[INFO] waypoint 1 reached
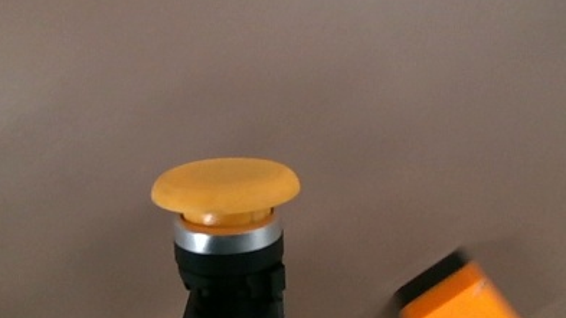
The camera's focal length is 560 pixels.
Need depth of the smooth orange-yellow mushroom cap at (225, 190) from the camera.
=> 0.136 meters.
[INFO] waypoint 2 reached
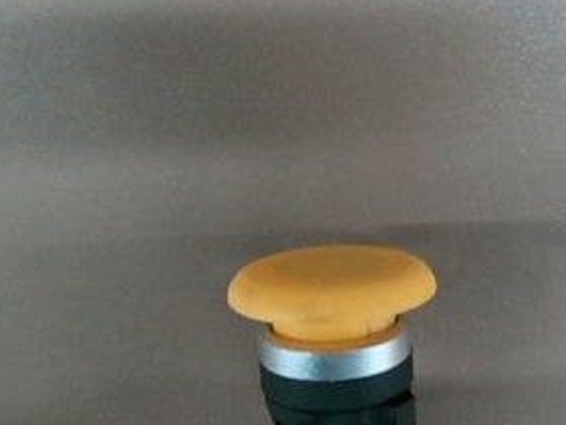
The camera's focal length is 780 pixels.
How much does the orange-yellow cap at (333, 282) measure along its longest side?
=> 0.039 meters.
